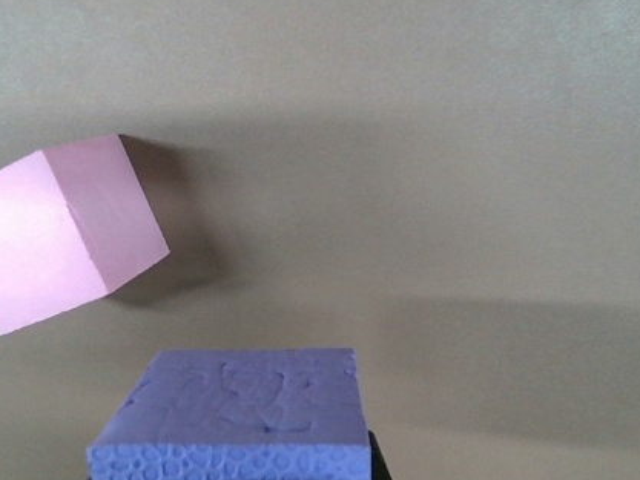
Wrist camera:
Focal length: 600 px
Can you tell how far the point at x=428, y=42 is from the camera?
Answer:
That's 23.9 centimetres.
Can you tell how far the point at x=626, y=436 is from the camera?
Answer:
That's 26.5 centimetres.
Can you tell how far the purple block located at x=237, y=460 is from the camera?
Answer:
That's 11.4 centimetres.
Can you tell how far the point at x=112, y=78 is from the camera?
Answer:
That's 26.9 centimetres.
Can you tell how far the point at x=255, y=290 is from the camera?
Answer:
That's 28.2 centimetres.
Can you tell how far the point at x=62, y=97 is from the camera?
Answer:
That's 27.6 centimetres.
